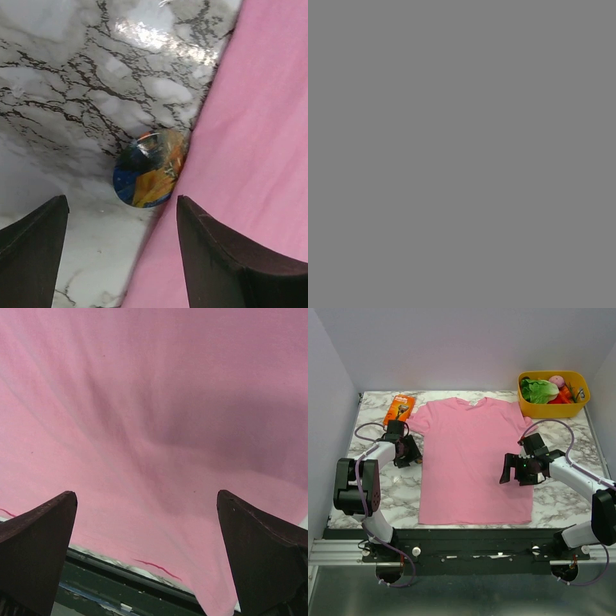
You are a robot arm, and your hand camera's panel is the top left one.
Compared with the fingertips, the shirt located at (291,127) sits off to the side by 3.8 in right.
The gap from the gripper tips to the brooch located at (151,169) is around 0.9 in.
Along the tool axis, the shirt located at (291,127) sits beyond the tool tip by 1.9 in.
